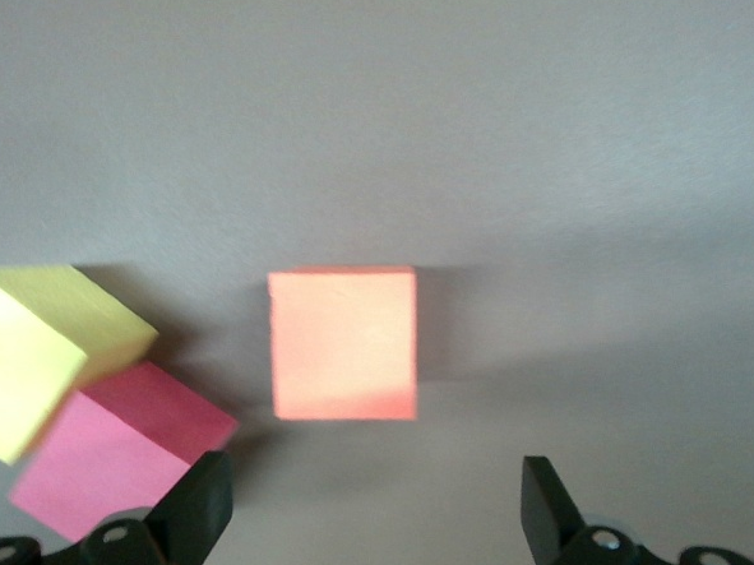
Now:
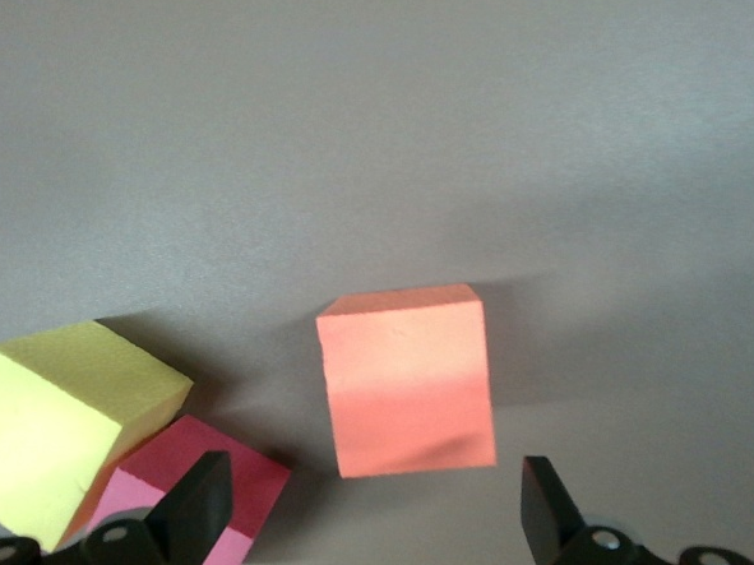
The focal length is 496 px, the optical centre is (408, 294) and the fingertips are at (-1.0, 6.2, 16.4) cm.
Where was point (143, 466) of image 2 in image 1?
[105, 396]
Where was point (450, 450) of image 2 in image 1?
[376, 402]
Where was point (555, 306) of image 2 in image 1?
[487, 297]
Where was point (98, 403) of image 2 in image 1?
[69, 334]
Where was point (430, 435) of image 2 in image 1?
[358, 388]
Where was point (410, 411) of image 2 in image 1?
[343, 365]
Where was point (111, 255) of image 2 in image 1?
[95, 208]
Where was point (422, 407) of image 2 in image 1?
[354, 362]
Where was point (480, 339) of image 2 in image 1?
[410, 306]
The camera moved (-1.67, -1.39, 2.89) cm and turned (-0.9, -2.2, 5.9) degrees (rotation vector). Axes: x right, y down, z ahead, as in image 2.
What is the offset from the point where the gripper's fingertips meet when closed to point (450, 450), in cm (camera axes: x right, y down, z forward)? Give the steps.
Match in image 1: (376, 402)
Lens distortion: small
With the camera's turn undone = (376, 402) rotated by (0.9, 2.2, -5.9) degrees = (406, 395)
Shift in y = 395 - 450 = -55 px
Pixels from centre = 395 - 294 = 101 px
Depth = (focal length * move down - pixels from centre * move ahead) / shift = (496 * (-1.39) - 101 * 2.89) / (-55) = (-689.44 - 291.89) / (-55) = -981.33 / (-55) = 17.8 cm
Right of the camera = (x - centre x) * depth / focal length = (450 - 408) * 17.8 / 496 = 1.5 cm
Down from the camera = (y - centre y) * depth / focal length = (450 - 294) * 17.8 / 496 = 5.6 cm
From the fingertips = (right, down, depth) - fingertips = (1.5, 5.6, 17.8) - (-1.0, 6.2, 16.4) = (2.5, -0.6, 1.4) cm
Between the fingers? maybe
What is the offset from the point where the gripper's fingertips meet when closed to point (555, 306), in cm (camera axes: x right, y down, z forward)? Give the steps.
Match in image 1: (487, 297)
Lens distortion: small
With the camera's turn undone = (487, 297) rotated by (0.9, 2.2, -5.9) degrees = (506, 280)
Shift in x = 506 - 555 = -49 px
Pixels from centre = 506 - 408 = 98 px
Depth = (focal length * move right - pixels from centre * move ahead) / shift = (496 * (-1.67) - 98 * 2.89) / (-49) = (-828.32 - 283.22) / (-49) = -1111.54 / (-49) = 22.7 cm
Right of the camera = (x - centre x) * depth / focal length = (555 - 408) * 22.7 / 496 = 6.7 cm
Down from the camera = (y - centre y) * depth / focal length = (306 - 294) * 22.7 / 496 = 0.5 cm
From the fingertips = (right, down, depth) - fingertips = (6.7, 0.5, 22.7) - (-1.0, 6.2, 16.4) = (7.7, -5.7, 6.3) cm
Between the fingers? no
